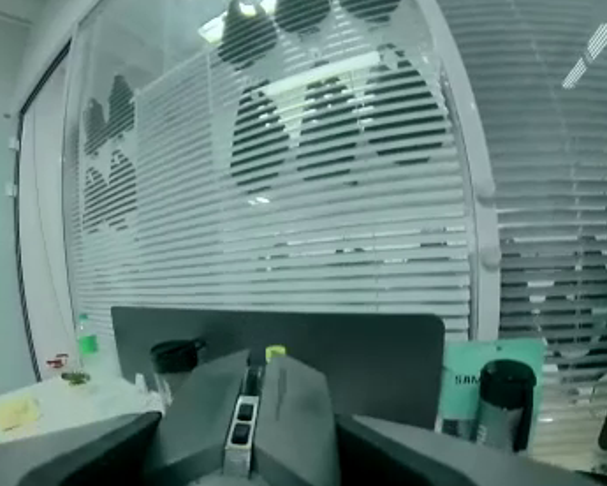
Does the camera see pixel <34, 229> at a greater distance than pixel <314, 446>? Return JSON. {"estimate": true}
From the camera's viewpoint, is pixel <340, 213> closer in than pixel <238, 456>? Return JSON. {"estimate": false}
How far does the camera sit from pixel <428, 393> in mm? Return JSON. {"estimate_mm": 350}
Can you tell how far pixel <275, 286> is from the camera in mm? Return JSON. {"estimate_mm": 518}
